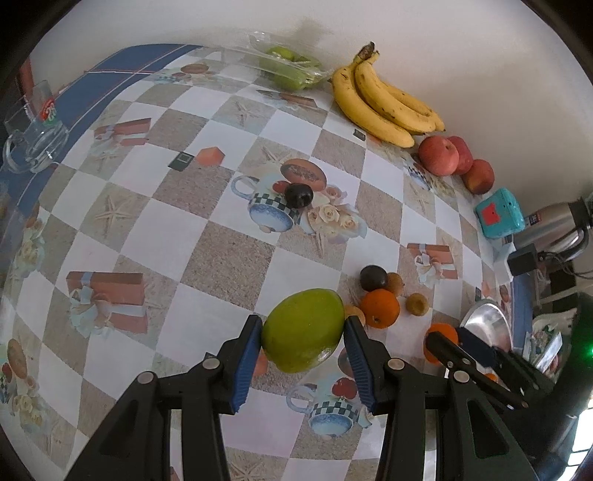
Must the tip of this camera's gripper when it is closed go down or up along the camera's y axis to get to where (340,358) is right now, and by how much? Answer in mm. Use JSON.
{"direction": "down", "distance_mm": 54}

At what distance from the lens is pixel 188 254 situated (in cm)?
17.8

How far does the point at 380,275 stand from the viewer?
203mm

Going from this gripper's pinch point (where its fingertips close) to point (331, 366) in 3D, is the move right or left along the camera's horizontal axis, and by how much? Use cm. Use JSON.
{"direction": "right", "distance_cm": 2.8}

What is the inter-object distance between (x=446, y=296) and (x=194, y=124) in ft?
1.260

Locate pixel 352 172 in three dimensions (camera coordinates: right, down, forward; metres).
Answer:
(0.064, -0.109, 0.261)

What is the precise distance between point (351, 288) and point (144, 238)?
0.200 metres

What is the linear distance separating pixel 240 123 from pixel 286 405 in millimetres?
304

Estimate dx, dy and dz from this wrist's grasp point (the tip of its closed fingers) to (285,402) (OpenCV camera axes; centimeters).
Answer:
(-1.2, 8.4, 3.3)

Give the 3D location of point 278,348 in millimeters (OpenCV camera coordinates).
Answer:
(-10, 42, 101)

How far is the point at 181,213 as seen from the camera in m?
0.187

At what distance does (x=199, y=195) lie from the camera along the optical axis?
197 millimetres

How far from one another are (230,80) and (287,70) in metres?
0.092

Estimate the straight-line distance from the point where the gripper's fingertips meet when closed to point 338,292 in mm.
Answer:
88

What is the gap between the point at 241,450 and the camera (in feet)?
0.455

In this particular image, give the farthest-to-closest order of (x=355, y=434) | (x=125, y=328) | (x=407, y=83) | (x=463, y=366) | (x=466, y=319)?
(x=407, y=83), (x=466, y=319), (x=355, y=434), (x=125, y=328), (x=463, y=366)

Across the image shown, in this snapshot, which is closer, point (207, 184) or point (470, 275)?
point (207, 184)

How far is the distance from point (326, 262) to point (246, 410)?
0.501ft

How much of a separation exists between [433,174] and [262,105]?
0.999 ft

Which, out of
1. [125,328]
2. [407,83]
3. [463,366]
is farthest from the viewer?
[407,83]

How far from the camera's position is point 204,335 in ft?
0.536

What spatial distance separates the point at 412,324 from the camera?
0.226 m

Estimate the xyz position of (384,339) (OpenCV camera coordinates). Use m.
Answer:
(0.085, 0.080, 0.210)

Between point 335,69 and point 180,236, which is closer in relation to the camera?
point 180,236

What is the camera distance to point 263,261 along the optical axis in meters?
0.198

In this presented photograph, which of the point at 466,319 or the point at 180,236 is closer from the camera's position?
the point at 180,236

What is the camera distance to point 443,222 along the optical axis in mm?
294
